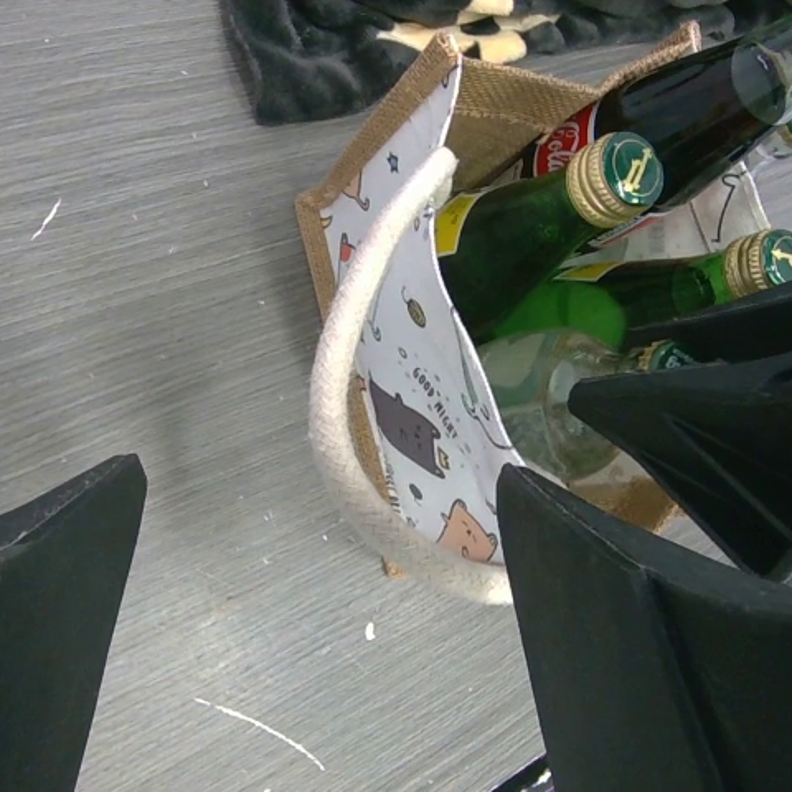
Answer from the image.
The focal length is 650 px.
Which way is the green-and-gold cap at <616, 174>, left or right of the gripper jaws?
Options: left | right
right

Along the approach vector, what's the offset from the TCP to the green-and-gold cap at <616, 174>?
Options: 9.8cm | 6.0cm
9.8cm

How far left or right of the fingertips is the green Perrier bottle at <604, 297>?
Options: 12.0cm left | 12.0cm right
12.0cm right

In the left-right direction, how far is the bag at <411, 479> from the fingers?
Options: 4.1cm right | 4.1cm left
4.1cm right

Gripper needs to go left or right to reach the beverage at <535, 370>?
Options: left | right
right

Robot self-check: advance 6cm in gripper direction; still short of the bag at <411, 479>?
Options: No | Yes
Yes

